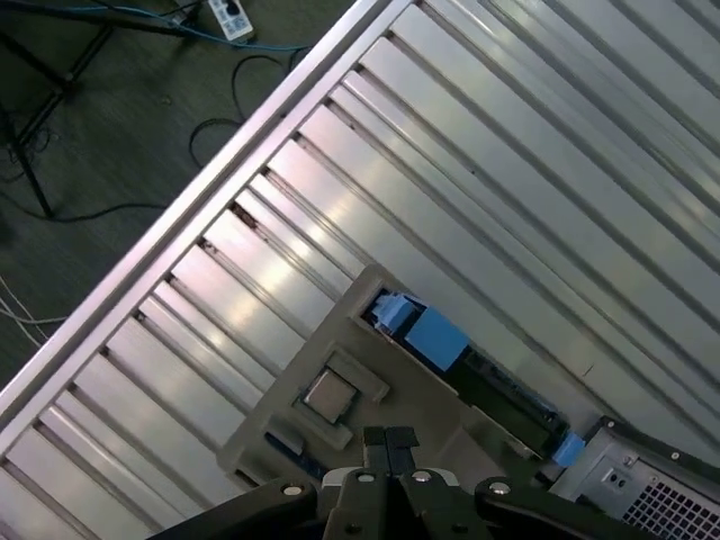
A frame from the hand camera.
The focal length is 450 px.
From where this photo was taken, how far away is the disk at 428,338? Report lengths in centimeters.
21.6
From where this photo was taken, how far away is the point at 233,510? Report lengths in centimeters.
10.0
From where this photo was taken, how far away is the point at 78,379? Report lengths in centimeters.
36.4
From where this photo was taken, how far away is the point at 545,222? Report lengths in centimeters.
38.4
